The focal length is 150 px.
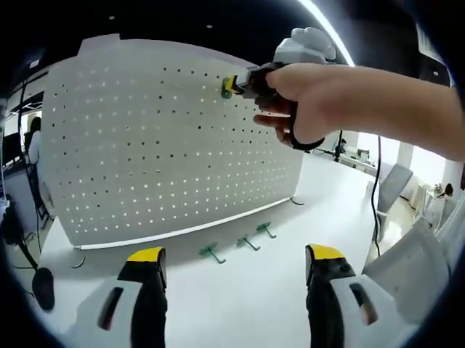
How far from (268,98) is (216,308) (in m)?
0.320

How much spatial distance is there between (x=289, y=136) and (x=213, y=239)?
26.5cm

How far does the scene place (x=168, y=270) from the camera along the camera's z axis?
22.2cm

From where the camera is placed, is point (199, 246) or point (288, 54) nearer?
point (288, 54)

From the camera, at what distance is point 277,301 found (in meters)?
0.184

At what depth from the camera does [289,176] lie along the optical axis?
505mm

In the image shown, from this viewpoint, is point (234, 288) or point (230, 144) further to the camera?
point (230, 144)

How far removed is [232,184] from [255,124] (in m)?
0.151

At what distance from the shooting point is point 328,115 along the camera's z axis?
0.098m

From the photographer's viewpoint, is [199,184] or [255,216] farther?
[255,216]

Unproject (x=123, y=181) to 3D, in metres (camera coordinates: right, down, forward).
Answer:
(-0.191, 0.007, 0.215)

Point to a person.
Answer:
(32, 144)

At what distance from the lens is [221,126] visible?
292 mm

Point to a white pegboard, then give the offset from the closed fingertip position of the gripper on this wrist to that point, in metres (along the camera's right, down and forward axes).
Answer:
(166, 144), offset (-0.114, -0.107, 0.118)

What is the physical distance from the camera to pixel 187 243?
296mm

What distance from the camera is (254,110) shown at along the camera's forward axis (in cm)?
32.3

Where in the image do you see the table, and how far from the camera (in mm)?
(241,304), 178 mm

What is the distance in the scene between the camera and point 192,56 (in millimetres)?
202

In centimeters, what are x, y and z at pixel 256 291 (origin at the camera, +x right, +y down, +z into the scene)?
(3.7, 19.2, 20.5)

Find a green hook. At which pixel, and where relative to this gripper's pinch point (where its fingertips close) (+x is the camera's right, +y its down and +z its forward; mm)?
[227, 88], offset (-12, -219, 133)

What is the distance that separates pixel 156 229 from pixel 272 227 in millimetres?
288
